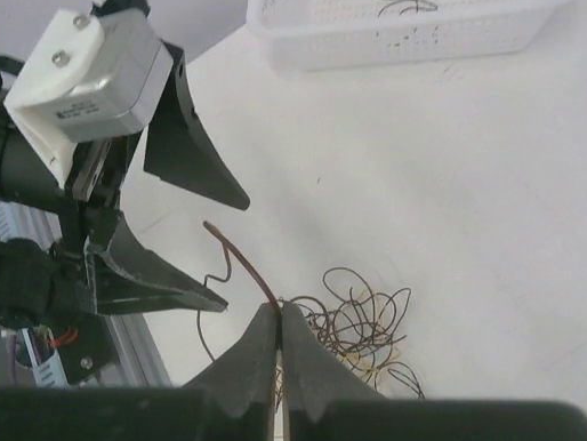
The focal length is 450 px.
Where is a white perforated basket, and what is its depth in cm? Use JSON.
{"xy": [311, 27], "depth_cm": 49.3}
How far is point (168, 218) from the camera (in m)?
0.593
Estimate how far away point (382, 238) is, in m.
0.505
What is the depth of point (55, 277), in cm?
50.7
